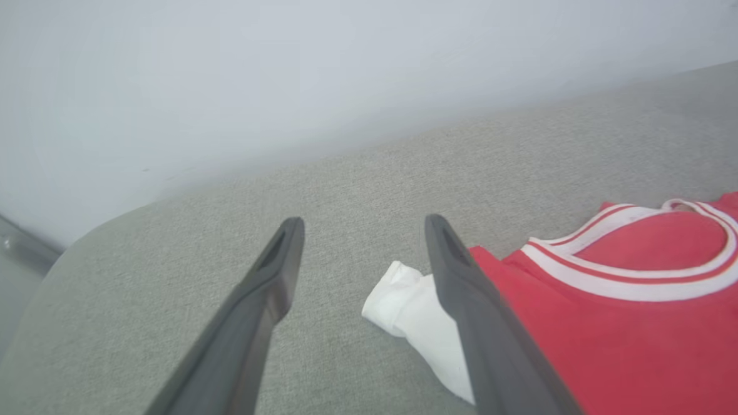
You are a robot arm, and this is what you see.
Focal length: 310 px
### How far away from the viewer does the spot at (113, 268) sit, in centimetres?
29.4 cm

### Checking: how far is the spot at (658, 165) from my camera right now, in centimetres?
27.5 cm

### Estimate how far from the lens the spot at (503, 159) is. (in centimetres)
31.2 cm

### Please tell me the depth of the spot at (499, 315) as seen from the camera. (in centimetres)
6.7 cm

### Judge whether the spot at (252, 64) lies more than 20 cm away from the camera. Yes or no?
yes

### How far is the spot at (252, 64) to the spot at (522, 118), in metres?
0.368 m

